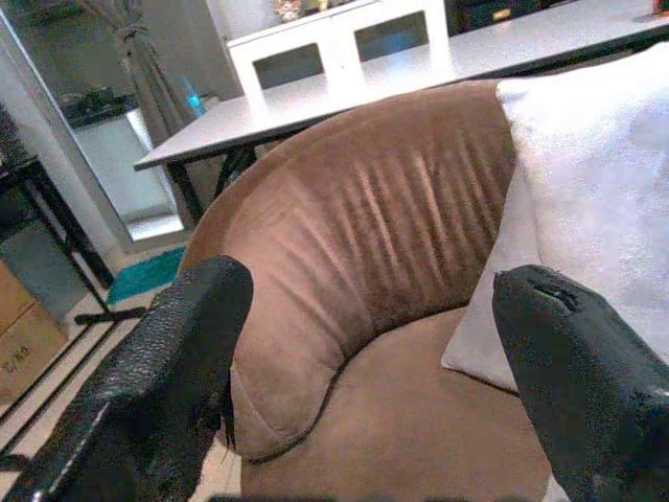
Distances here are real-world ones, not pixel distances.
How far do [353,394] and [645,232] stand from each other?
0.47 m

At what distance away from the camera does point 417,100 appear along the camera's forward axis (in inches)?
29.95

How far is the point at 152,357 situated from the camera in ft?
0.21

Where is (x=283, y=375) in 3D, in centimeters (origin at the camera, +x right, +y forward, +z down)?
(-7.8, 59.5, 17.8)

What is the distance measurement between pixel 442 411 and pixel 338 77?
977 mm

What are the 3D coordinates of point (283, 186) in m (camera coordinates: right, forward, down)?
(-0.092, 0.701, -0.102)

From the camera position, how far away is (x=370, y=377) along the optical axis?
2.259ft

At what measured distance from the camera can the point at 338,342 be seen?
27.91 inches

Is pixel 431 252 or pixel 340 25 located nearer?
pixel 431 252

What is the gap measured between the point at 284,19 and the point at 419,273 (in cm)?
130.1

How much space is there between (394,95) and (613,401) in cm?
80.8

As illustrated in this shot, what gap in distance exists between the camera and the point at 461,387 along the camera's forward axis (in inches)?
24.07

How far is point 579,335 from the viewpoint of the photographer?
70 millimetres

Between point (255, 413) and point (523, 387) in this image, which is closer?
point (523, 387)

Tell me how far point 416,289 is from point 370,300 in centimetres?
8.4

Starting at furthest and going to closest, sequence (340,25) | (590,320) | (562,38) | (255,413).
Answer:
(340,25) → (562,38) → (255,413) → (590,320)

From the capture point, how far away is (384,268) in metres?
0.73

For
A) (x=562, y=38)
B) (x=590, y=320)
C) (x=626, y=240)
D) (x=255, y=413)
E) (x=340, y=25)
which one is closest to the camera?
(x=590, y=320)

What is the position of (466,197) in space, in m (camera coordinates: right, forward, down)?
(0.216, 0.725, -0.087)

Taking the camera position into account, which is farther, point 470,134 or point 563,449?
point 470,134

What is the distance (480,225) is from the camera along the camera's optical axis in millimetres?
727

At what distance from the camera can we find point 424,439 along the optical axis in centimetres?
55.4

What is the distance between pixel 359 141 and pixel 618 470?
711 mm
